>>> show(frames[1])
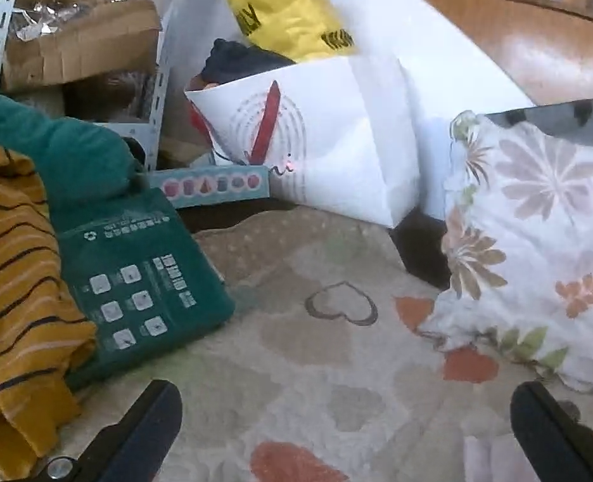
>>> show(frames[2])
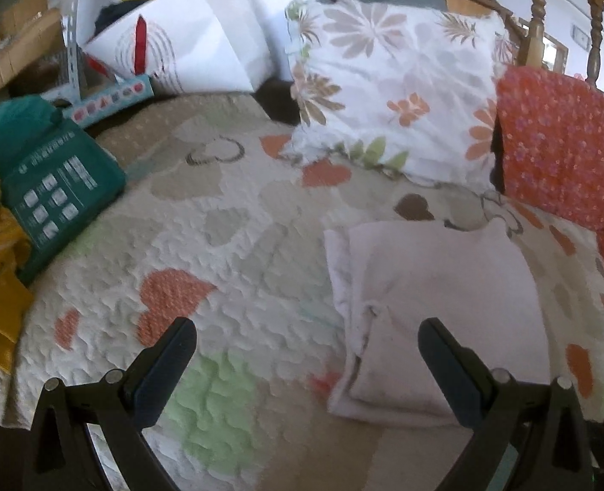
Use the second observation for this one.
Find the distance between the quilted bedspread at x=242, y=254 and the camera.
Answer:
11.4 inches
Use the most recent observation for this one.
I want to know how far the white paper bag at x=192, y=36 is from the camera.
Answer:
15.8 inches
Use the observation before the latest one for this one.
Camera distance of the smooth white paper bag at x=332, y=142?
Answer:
26.5 inches
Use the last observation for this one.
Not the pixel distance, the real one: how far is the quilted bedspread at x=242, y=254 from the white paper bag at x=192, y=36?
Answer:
20.1 inches
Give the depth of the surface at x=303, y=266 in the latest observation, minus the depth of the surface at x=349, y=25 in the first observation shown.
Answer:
-22.4 inches
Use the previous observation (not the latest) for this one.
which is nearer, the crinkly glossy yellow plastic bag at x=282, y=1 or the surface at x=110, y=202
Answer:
the surface at x=110, y=202
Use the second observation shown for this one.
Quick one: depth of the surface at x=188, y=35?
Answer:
15.6 inches
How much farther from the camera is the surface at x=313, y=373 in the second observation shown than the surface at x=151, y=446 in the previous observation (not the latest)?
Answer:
4.6 inches
